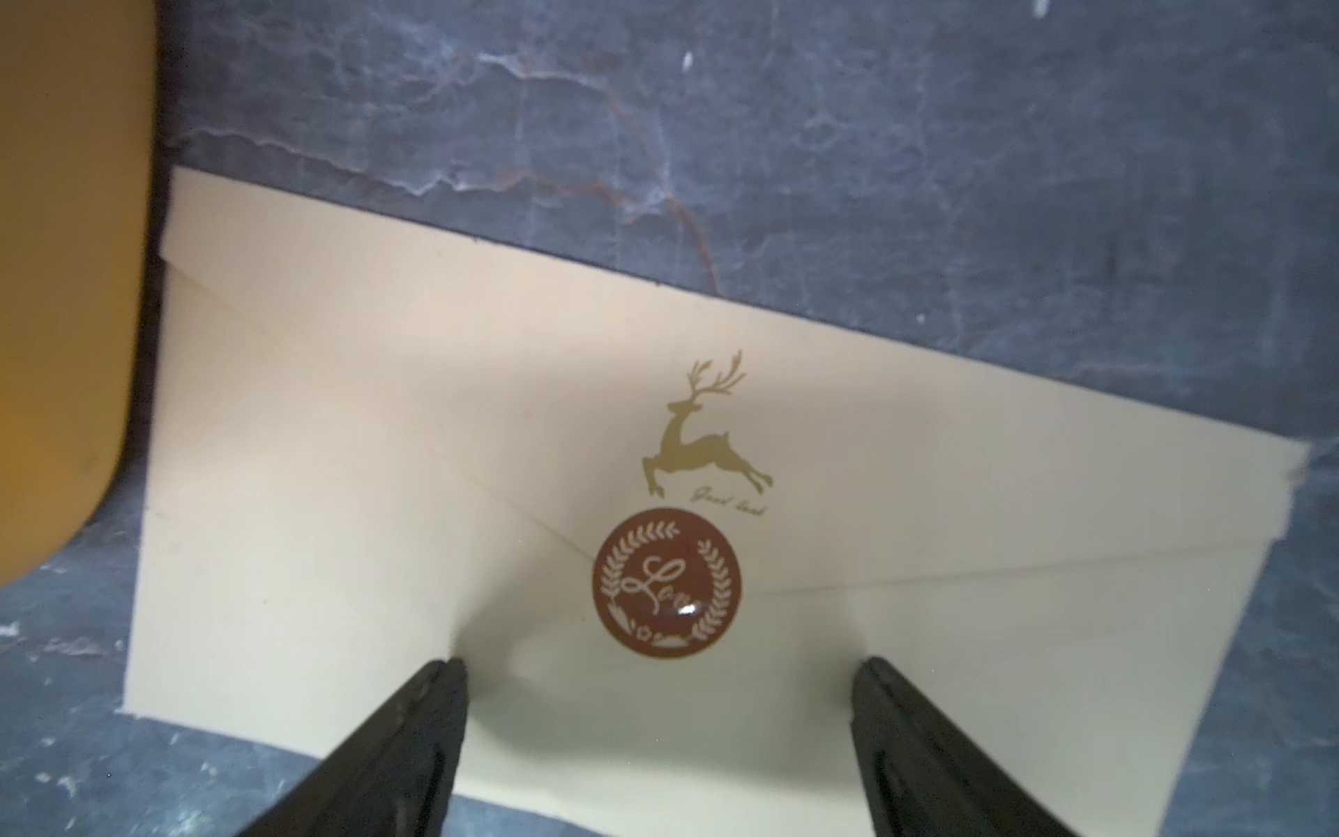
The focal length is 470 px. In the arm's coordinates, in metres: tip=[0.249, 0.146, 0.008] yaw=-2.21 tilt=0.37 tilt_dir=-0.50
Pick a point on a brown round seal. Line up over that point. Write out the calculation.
Brown round seal: at (666, 584)
Going straight down, the gripper lands at: (660, 673)
Gap right in the picture: about 0.001 m
Gap up in the picture: about 0.018 m
Picture right, in the arm's axes = (cos(yaw), sin(yaw)) = (cos(-2.21), sin(-2.21)) = (-0.597, -0.803)
Picture up, in the arm's axes = (-sin(yaw), cos(yaw)) = (0.803, -0.597)
Move = gap right * picture right + gap up * picture up = 0.001 * (-0.597, -0.803) + 0.018 * (0.803, -0.597) = (0.014, -0.012) m
New position = tip + move = (0.249, 0.146) + (0.014, -0.012) = (0.263, 0.134) m
Distance to move = sqrt(0.014^2 + (-0.012)^2) = 0.018 m
Lined up before moving (within 0.02 m)? 0.018 < 0.02, so yes
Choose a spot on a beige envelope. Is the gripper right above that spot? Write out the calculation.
Beige envelope: at (362, 471)
Going straight down, the gripper lands at: (660, 673)
Gap right in the picture: about -0.061 m
Gap up in the picture: about 0.039 m
Picture right, in the arm's axes = (cos(yaw), sin(yaw)) = (cos(-2.21), sin(-2.21)) = (-0.597, -0.803)
Picture up, in the arm's axes = (-sin(yaw), cos(yaw)) = (0.803, -0.597)
Move = gap right * picture right + gap up * picture up = -0.061 * (-0.597, -0.803) + 0.039 * (0.803, -0.597) = (0.068, 0.026) m
New position = tip + move = (0.249, 0.146) + (0.068, 0.026) = (0.317, 0.172) m
Distance to move = sqrt(0.068^2 + 0.026^2) = 0.073 m
Lined up (within 0.02 m)? 0.073 >= 0.02, so no
